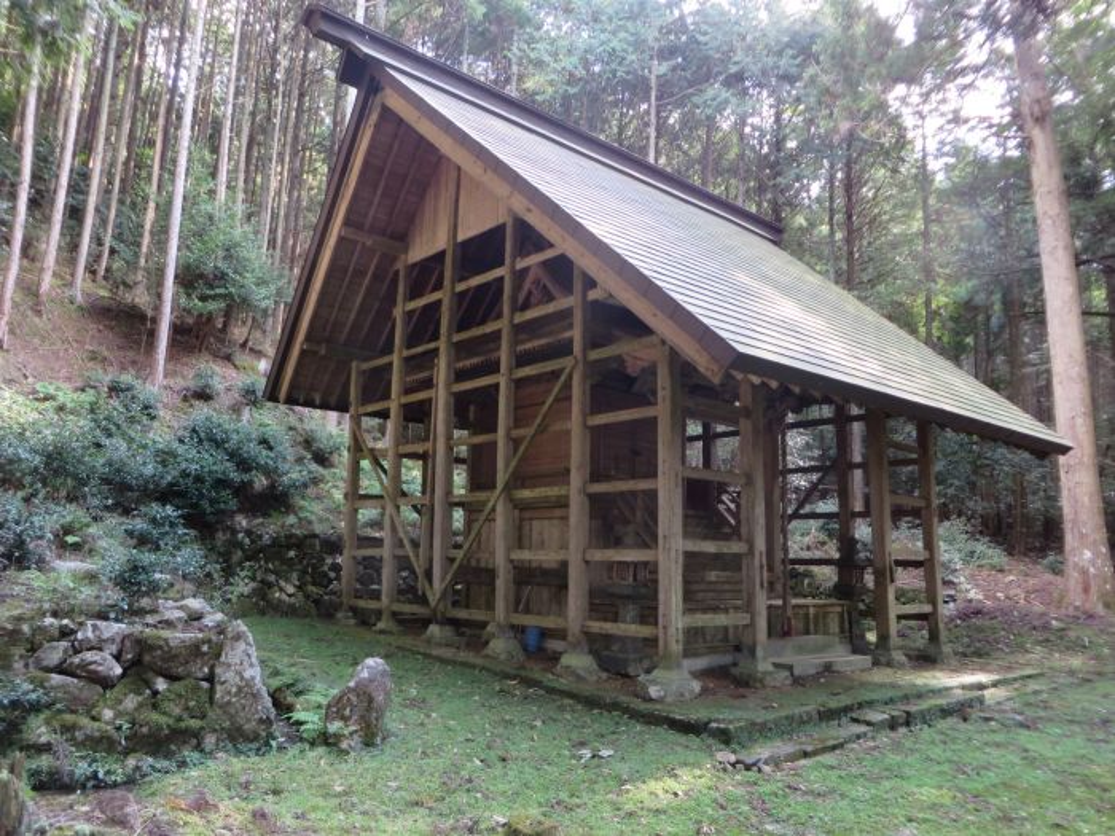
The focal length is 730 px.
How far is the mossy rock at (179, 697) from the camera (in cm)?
460.9
